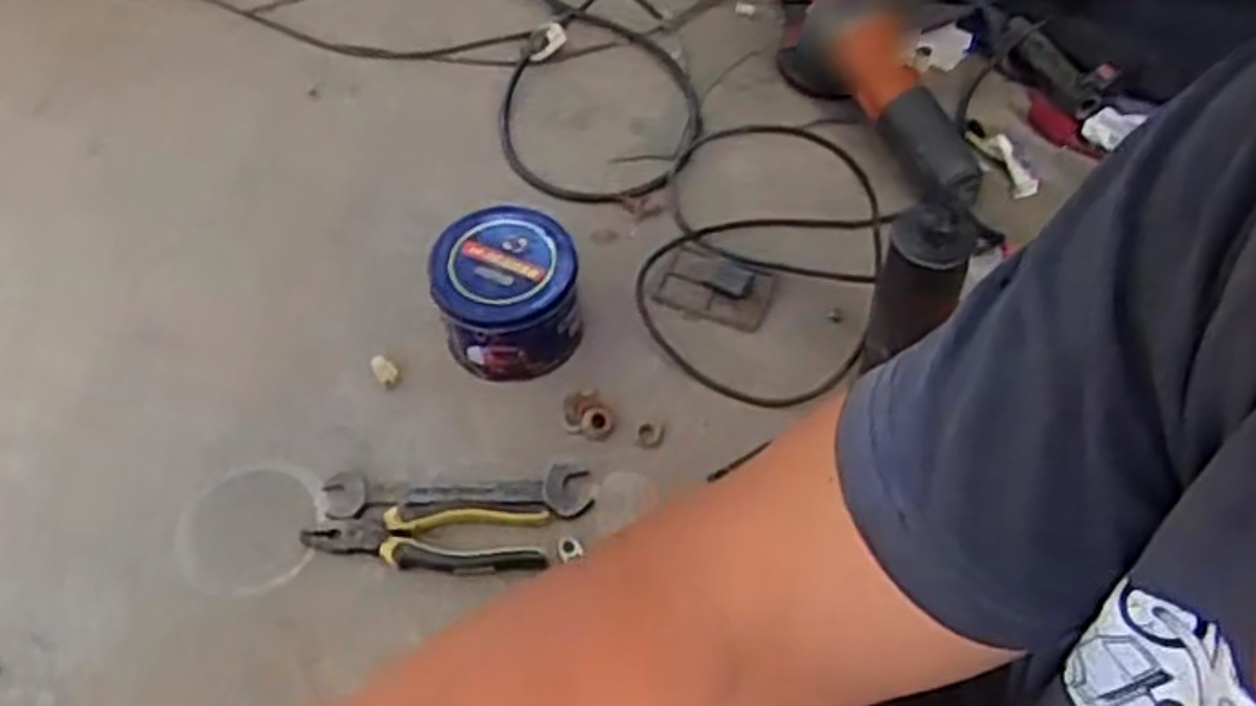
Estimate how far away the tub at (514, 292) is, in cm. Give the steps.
Opposite edges: (505, 204), (505, 381)
Physical size across the line of sight ≈ 15.3 cm
Apparent size = 381 − 204 = 177 px
Focal length ≈ 1090 px
Depth = focal length × physical size / apparent size = 1090 × 15.3 / 177 = 94.2 cm
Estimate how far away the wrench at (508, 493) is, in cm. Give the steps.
Opposite edges: (322, 492), (588, 490)
Physical size across the line of sight ≈ 21.7 cm
Apparent size = √((588 − 322)² + (492 − 490)²) = 266 px
Depth = focal length × physical size / apparent size = 1090 × 21.7 / 266 = 88.9 cm
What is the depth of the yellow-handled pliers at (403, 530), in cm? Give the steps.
Opposite edges: (305, 546), (544, 549)
Physical size across the line of sight ≈ 19.0 cm
Apparent size = √((544 − 305)² + (549 − 546)²) = 239 px
Depth = focal length × physical size / apparent size = 1090 × 19.0 / 239 = 86.7 cm
